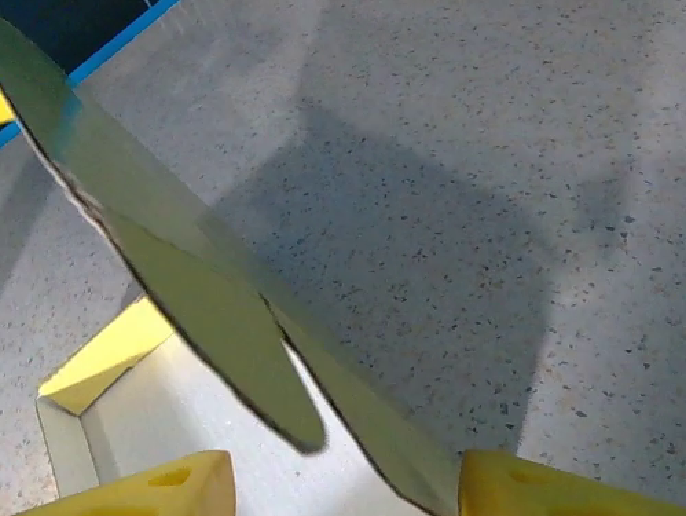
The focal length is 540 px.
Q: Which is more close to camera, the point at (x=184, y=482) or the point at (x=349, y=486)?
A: the point at (x=184, y=482)
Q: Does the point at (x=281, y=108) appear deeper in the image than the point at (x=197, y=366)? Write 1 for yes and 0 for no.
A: 1
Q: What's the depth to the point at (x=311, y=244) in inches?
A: 12.4 inches
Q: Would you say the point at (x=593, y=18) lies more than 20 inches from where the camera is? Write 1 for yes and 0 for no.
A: 0
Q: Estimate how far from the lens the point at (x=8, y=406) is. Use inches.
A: 13.0 inches
